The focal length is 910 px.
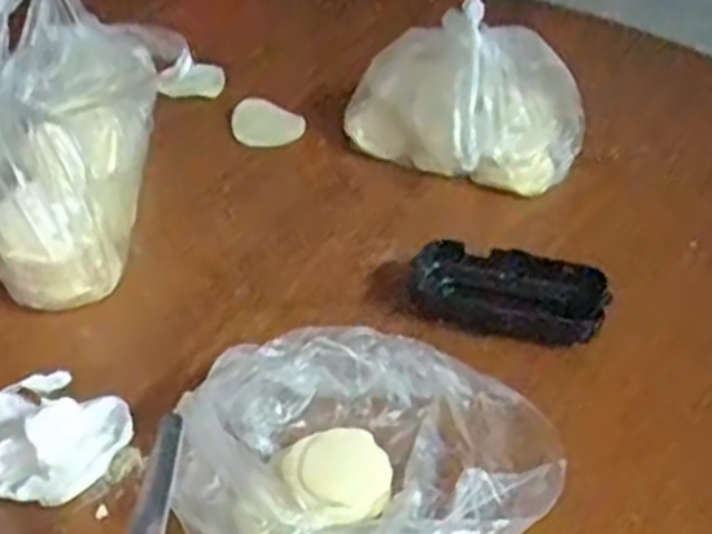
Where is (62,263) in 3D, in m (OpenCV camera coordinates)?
(-0.166, -0.001, 0.515)

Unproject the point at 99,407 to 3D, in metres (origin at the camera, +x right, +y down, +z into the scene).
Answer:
(-0.131, 0.072, 0.459)

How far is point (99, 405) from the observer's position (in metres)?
0.461

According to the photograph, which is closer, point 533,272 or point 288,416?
point 288,416

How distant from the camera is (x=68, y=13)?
608 millimetres

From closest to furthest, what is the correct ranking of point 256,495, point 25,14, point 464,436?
point 256,495
point 464,436
point 25,14

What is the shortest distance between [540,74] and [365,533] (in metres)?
0.366

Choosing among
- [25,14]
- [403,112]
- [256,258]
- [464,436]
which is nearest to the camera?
[464,436]

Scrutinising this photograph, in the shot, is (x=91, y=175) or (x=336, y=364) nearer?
(x=336, y=364)

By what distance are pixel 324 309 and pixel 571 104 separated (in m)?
0.232

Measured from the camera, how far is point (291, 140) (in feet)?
2.244

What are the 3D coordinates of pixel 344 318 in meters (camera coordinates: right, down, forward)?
(-0.007, 0.030, 0.530)

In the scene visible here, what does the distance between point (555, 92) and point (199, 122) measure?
264 mm

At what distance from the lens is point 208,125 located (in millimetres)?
695

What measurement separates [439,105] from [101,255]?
0.245 m

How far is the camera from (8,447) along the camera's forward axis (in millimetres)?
431

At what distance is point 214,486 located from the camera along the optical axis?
39.6 cm

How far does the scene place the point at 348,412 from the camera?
1.512 feet

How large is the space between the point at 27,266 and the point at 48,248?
16 mm

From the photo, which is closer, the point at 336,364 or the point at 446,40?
the point at 336,364

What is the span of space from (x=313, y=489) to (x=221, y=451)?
48 mm

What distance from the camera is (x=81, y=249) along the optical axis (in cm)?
51.6

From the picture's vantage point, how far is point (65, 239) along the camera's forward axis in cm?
51.1
